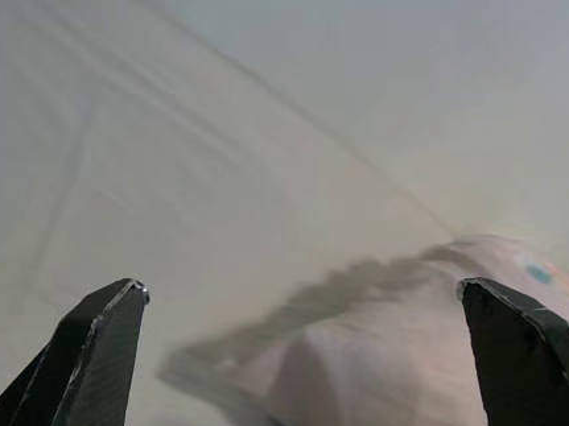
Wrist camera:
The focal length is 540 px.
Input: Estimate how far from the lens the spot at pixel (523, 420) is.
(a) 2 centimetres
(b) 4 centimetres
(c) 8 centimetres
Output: (c)
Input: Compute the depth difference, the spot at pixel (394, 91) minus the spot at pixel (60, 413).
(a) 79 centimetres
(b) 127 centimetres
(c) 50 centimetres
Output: (a)
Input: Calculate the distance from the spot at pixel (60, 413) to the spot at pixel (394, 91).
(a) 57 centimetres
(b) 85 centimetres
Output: (b)
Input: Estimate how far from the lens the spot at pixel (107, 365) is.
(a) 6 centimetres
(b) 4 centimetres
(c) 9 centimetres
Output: (c)
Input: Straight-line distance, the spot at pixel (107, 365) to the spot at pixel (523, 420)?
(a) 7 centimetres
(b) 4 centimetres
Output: (a)
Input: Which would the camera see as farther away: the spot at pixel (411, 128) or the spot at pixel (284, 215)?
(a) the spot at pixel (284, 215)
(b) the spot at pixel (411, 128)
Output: (b)
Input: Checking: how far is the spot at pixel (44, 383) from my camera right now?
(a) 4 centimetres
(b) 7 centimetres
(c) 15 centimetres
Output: (b)
